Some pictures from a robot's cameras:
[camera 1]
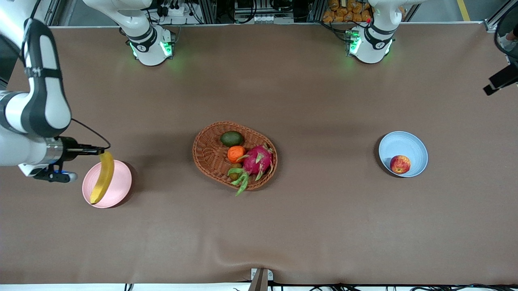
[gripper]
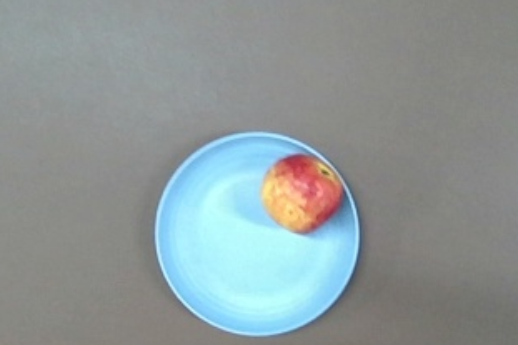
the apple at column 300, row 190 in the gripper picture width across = 69 millimetres
